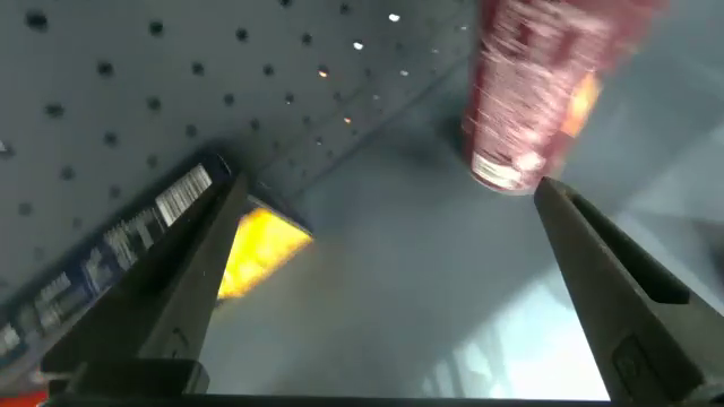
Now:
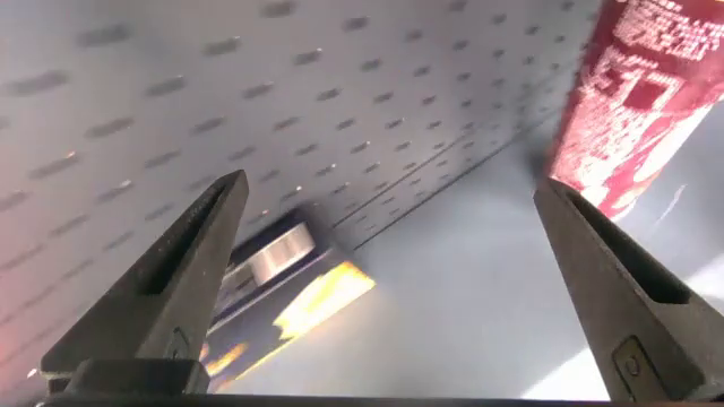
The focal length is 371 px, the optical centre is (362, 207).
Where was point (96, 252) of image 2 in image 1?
out of view
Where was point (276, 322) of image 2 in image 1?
hidden
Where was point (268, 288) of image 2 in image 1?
hidden
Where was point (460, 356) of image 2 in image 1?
[409, 305]
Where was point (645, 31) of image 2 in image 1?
out of view
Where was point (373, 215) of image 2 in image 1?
[305, 160]
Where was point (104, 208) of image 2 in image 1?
out of view
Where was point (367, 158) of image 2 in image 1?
[282, 88]
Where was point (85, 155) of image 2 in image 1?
out of view
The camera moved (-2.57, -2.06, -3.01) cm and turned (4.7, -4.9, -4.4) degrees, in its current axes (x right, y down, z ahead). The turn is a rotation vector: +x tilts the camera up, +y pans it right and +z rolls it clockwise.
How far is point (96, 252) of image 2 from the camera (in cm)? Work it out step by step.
Match in image 1: out of view, so can't triangulate
Estimated depth ≈ 19.2 cm
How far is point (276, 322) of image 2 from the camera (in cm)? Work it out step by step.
Match in image 1: hidden, so can't triangulate
Estimated depth ≈ 27.1 cm
